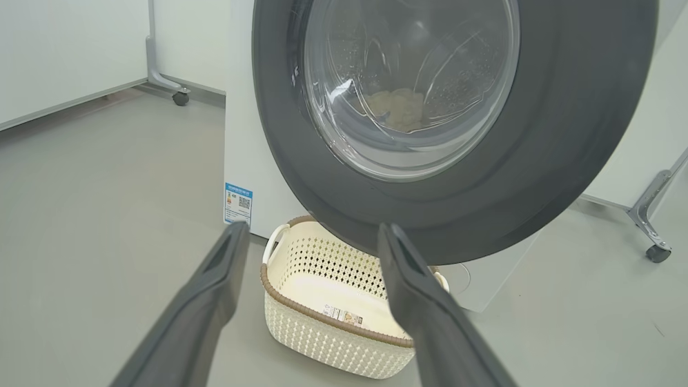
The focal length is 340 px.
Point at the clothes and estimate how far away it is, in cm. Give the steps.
Position in the image: (397, 108)
Opposite edges: (358, 110), (422, 110)
Apparent size = 422 − 358 = 64 px
True size ≈ 10.6 cm
Depth = focal length × true size ÷ apparent size = 340 × 10.6 ÷ 64 = 56.3 cm
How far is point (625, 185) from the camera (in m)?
1.088
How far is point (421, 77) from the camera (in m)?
0.524
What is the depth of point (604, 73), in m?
0.243
